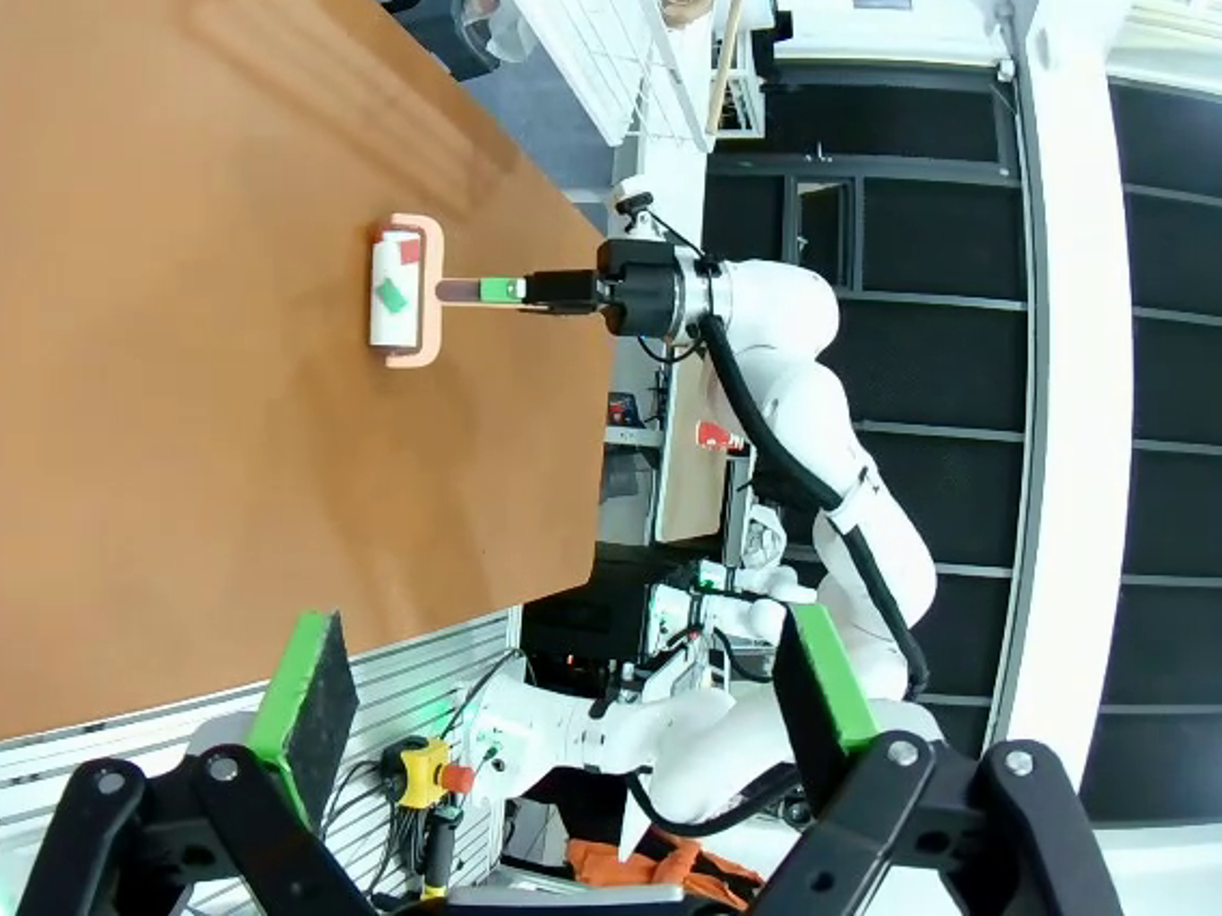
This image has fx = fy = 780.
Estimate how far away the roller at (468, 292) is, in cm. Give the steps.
Physical size ≈ 13.1 cm
Edges: (372, 290), (523, 294)
Apparent size = √((523 - 372)² + (294 - 290)²) = 151 px
Distance = focal length · physical size / apparent size = 780 · 13.1 / 151 = 67.7 cm
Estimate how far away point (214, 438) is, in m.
0.496
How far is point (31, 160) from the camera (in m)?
0.336
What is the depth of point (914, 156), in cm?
322.5
